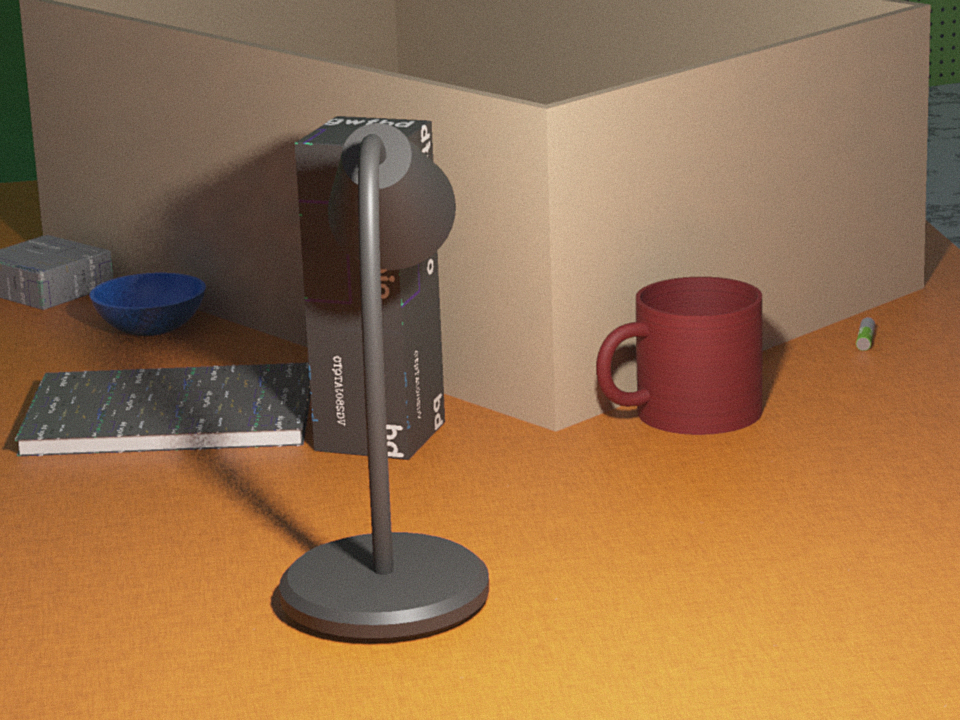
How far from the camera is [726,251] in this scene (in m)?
1.74

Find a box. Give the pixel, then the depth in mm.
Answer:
[51,271], 1937 mm

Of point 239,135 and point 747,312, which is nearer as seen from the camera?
point 747,312

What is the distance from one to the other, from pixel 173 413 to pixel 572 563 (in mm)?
354

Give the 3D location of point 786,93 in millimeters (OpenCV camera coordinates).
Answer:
(215, -187, 1743)

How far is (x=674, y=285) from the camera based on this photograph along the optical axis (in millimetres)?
1686

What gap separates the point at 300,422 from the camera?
5.426 ft

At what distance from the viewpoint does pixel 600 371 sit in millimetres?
1628

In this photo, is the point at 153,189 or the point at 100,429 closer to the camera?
the point at 100,429

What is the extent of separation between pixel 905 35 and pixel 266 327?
20.47 inches

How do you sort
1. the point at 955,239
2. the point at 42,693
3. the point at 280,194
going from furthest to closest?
the point at 955,239 > the point at 280,194 > the point at 42,693

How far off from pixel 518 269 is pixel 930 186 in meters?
3.70

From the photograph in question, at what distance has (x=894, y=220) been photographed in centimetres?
186.4

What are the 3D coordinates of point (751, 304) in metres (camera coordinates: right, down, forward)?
(0.178, -0.036, 1.629)

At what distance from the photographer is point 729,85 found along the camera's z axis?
5.573 feet

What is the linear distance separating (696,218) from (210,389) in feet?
1.17

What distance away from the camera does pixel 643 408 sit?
5.448 feet

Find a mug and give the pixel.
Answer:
(692, 356)

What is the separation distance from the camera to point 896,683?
129.7 centimetres
